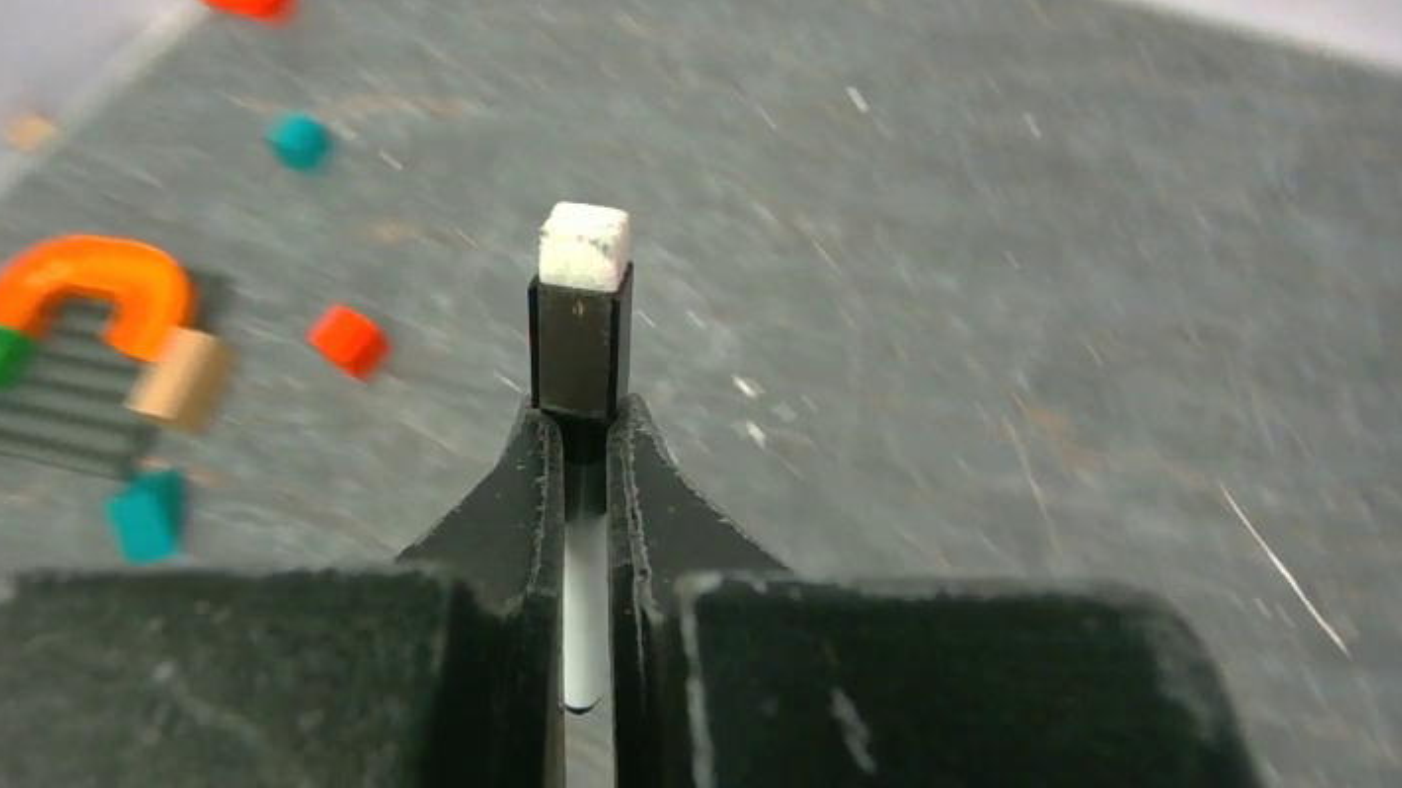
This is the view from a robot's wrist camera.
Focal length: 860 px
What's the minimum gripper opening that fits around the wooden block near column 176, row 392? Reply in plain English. Maybe 3.6 cm.
